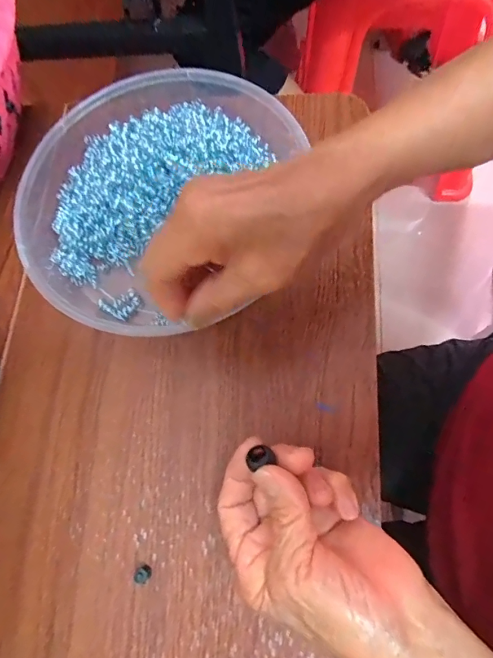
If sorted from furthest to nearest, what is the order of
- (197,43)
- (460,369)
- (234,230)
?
1. (197,43)
2. (460,369)
3. (234,230)

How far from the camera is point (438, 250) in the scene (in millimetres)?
982

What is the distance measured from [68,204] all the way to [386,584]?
0.348 meters

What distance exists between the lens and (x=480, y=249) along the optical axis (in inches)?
37.67

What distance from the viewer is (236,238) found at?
18.5 cm

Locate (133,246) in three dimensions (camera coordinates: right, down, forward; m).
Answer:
(-0.092, -0.067, 0.337)

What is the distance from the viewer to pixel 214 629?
0.256 metres

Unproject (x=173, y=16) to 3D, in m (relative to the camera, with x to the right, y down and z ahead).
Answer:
(-0.080, -0.340, 0.450)

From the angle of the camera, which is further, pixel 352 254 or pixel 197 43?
pixel 197 43

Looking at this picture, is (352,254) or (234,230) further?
(352,254)

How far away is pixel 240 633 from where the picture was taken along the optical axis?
0.832 ft

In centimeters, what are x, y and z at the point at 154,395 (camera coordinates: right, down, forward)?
(-7.0, 5.1, 31.4)

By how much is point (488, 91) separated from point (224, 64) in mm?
353

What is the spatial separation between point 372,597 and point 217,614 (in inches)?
4.56

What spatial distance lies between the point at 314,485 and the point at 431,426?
0.254 metres

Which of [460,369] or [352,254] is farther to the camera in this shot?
[460,369]

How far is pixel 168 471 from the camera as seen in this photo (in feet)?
0.964

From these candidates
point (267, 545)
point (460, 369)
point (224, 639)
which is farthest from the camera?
point (460, 369)

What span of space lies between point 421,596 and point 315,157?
22.0 cm

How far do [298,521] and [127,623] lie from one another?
0.482 feet

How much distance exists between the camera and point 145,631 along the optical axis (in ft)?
0.848

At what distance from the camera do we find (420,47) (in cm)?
102.3

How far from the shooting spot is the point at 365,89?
3.757ft
